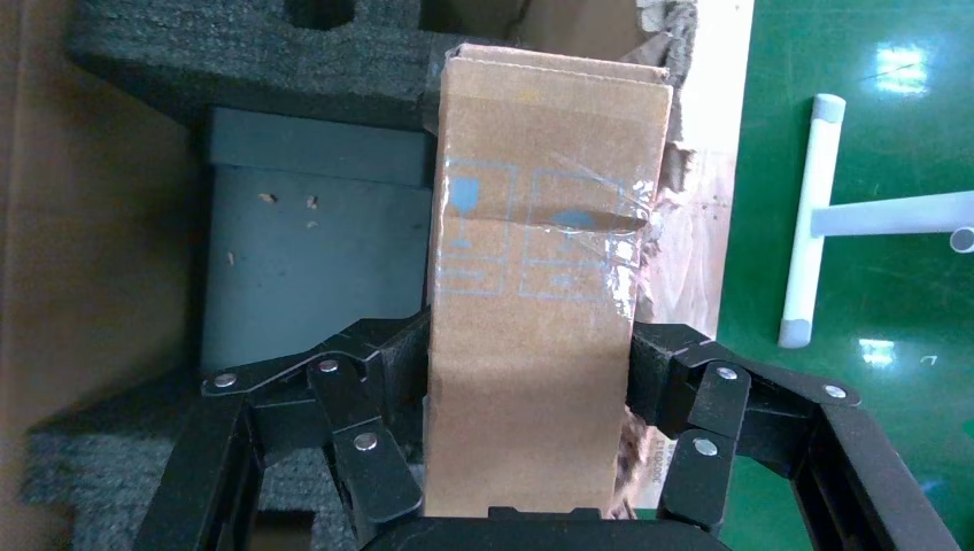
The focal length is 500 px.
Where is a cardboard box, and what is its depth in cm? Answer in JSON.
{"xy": [553, 119], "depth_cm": 11.7}
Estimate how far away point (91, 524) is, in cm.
30.0
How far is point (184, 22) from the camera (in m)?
0.282
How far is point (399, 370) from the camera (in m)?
0.124
